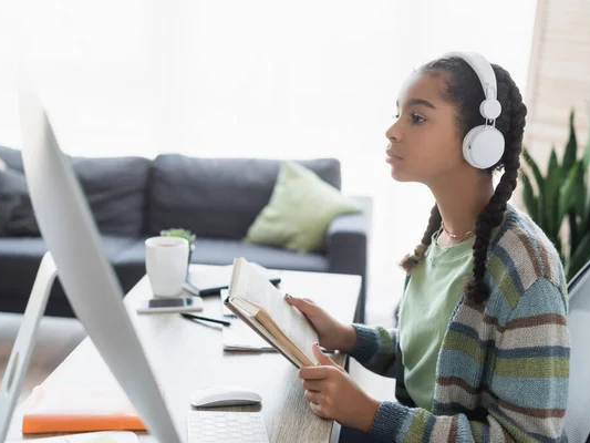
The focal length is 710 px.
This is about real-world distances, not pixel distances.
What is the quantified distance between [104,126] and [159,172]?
2.23 feet

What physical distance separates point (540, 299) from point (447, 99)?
1.24 feet

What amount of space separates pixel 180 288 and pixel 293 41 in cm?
250

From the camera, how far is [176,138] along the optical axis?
4.10m

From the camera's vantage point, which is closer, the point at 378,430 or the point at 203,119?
the point at 378,430

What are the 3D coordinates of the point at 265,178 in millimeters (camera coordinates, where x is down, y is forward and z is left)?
(-213, 3561, 149)

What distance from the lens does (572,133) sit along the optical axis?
260 centimetres

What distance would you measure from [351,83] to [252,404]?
3003 mm

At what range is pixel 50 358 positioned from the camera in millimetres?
2945

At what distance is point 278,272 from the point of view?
1940mm

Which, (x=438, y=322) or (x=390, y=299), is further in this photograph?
(x=390, y=299)

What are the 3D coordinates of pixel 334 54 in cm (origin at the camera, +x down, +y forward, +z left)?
(-91, 391, -22)

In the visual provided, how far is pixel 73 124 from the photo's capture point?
13.4 ft

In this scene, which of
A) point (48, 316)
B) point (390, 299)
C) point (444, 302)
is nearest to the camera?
point (444, 302)

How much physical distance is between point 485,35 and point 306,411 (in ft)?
10.1

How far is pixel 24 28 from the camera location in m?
3.99

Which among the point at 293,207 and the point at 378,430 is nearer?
the point at 378,430

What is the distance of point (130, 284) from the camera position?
3088mm

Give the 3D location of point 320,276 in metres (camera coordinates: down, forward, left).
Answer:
(0.15, 1.93, -0.07)

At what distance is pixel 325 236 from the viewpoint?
10.5 ft

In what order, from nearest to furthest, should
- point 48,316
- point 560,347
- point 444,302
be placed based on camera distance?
point 560,347 < point 444,302 < point 48,316

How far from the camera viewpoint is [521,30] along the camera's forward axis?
369 centimetres

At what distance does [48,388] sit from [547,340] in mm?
780
